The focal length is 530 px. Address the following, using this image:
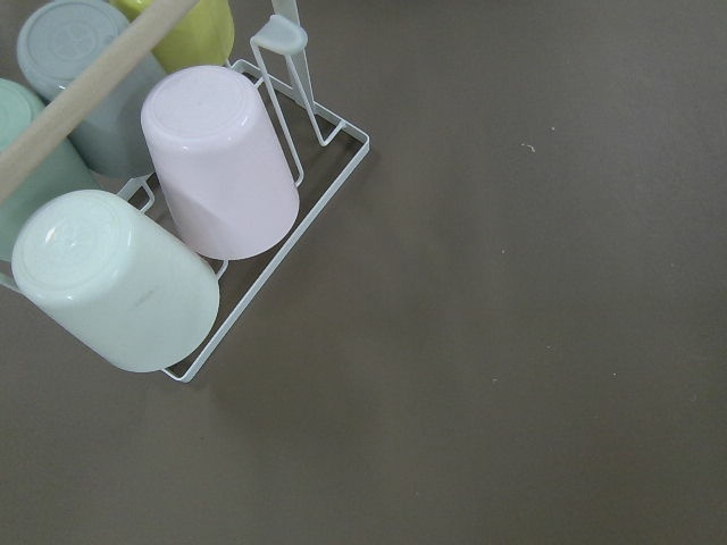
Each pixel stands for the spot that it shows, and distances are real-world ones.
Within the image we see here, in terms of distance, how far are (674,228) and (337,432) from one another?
29.0cm

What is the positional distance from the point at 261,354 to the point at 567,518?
8.93 inches

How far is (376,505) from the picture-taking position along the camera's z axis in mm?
339

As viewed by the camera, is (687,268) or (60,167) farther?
(687,268)

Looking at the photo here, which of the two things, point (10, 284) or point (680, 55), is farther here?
point (680, 55)

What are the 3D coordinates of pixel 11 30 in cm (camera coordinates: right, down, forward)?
(-30.0, -21.0, 44.7)

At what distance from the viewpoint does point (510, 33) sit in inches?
17.67

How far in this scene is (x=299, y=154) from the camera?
413 mm

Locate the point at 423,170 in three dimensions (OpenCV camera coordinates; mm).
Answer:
(46, -81, 410)

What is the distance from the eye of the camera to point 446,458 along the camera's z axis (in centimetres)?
34.8

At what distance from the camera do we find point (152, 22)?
0.798ft

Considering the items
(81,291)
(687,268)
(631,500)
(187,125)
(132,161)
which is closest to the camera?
(81,291)

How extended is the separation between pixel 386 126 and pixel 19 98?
9.96 inches

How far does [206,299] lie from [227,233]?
0.120 feet

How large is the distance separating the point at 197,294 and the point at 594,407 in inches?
10.58

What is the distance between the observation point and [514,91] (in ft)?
1.416

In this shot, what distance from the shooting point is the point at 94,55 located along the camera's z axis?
0.831 ft

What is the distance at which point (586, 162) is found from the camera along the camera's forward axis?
41.2 centimetres

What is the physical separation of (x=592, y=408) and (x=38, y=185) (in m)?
0.355

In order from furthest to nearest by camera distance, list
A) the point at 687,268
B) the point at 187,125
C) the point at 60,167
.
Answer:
the point at 687,268 → the point at 60,167 → the point at 187,125

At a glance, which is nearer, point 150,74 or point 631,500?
point 150,74

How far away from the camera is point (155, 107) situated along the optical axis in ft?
0.798

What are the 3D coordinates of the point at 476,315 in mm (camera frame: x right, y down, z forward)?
(80, 28, 376)
